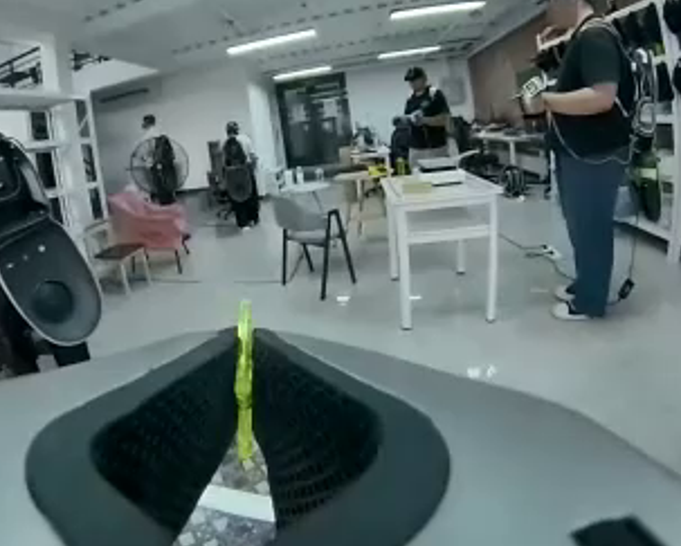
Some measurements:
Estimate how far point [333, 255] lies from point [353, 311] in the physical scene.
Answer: 96.3 centimeters.
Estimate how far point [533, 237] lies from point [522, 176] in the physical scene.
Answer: 173.0 centimeters.
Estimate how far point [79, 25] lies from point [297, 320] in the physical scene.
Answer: 361.4 centimeters.
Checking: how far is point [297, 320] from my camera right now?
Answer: 214.9 centimeters.
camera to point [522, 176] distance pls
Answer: 423.4 centimeters.
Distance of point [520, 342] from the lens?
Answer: 175.8 centimeters.
